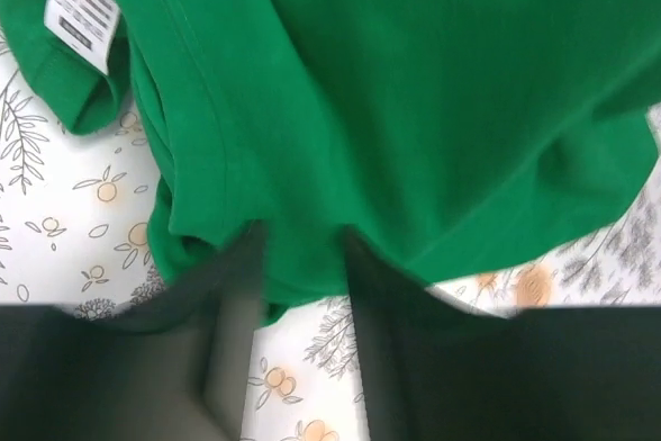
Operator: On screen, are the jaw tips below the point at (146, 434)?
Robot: No.
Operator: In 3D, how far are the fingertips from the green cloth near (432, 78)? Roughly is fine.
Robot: Around 7 centimeters to the green cloth near (432, 78).
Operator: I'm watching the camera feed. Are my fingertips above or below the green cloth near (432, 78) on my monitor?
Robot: The fingertips appear below the green cloth near (432, 78) in the frame.
